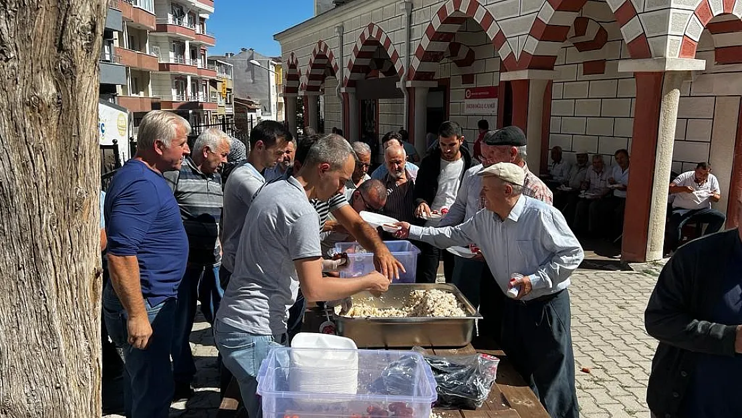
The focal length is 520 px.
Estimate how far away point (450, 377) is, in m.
2.285
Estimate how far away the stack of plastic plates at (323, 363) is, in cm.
186.8
